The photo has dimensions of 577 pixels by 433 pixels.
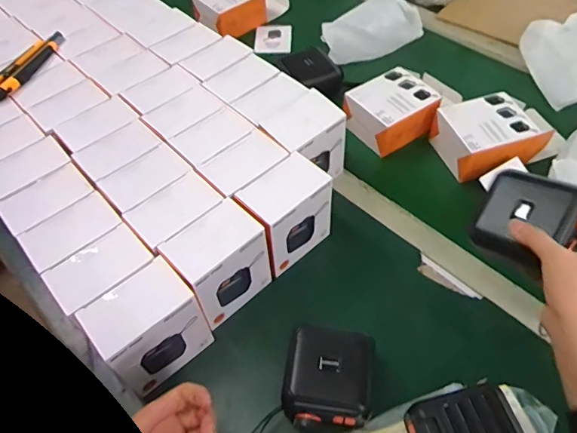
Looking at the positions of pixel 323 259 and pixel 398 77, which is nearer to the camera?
pixel 323 259

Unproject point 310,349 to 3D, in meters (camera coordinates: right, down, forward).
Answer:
(0.022, 0.135, 0.463)

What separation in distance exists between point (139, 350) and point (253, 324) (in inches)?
6.29

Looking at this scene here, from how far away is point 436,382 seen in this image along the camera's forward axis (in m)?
0.513

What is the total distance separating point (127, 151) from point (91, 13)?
38.3 cm

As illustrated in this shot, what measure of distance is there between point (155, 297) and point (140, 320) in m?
0.026

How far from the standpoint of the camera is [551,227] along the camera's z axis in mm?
421

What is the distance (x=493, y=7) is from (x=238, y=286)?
80.4 cm

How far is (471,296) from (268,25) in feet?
2.273

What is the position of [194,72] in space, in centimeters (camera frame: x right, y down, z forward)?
(-13.7, -20.9, 66.2)

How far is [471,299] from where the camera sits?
21.37 inches

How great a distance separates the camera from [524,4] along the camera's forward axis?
92.5cm

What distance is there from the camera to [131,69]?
67.4 centimetres

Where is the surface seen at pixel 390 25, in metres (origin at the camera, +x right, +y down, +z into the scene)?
(0.179, -0.336, 0.799)

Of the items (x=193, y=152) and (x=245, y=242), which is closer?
(x=245, y=242)

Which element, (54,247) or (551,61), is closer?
(54,247)

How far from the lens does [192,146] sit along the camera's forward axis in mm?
568

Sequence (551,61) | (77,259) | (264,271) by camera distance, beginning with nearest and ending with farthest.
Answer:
(77,259) < (264,271) < (551,61)

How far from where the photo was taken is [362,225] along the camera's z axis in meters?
0.620

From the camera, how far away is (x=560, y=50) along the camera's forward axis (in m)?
0.765

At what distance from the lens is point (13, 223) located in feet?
1.658

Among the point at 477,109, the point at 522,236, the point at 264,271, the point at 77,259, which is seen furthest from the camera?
the point at 477,109

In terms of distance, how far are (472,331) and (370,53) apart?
0.552 metres
